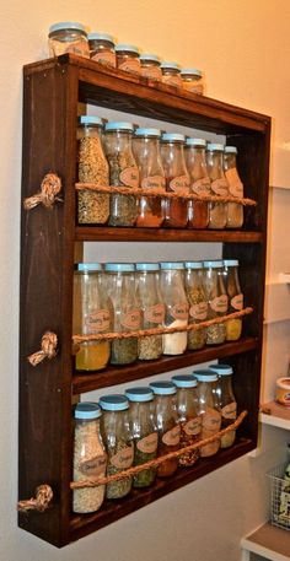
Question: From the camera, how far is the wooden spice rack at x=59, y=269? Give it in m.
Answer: around 1.37 metres

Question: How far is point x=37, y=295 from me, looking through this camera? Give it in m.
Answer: around 1.42 metres

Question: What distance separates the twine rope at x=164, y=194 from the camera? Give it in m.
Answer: around 1.52 metres

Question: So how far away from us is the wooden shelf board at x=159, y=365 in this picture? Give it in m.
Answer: around 1.54 metres

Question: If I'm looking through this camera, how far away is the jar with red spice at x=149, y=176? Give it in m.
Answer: around 1.53 metres

